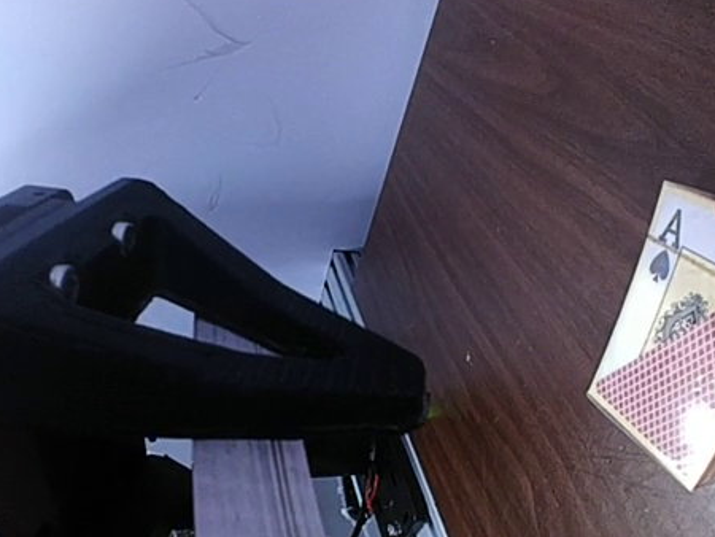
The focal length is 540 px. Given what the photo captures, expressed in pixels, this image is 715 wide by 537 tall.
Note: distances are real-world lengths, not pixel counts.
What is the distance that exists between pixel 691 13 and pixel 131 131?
17.57 inches

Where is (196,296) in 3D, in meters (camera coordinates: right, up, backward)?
(-0.033, -0.006, -0.108)

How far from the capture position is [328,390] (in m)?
0.08

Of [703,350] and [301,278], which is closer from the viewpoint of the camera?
[703,350]

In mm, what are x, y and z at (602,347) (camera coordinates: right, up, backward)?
(110, -34, -223)

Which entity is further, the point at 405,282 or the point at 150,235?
the point at 405,282

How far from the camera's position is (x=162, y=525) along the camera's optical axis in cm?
13.1

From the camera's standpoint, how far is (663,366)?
16.8 centimetres

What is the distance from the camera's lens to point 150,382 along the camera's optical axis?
73 millimetres

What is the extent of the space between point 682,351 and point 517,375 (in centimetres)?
12.8

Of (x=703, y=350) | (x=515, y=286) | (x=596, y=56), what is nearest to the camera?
(x=703, y=350)

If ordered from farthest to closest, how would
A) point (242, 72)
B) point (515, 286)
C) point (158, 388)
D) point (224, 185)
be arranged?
1. point (224, 185)
2. point (242, 72)
3. point (515, 286)
4. point (158, 388)

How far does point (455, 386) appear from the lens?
0.34 meters

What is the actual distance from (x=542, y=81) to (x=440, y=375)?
202 millimetres

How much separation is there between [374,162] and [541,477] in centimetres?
35.2

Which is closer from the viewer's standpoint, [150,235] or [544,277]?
[150,235]

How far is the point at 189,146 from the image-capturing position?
1.579 feet

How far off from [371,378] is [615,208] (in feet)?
0.59

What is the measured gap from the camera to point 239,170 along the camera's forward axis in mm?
507

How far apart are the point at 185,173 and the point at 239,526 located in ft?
1.56

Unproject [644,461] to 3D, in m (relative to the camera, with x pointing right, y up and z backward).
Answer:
(0.119, -0.079, -0.191)

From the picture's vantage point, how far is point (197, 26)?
41.4 centimetres

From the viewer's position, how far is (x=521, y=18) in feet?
0.95
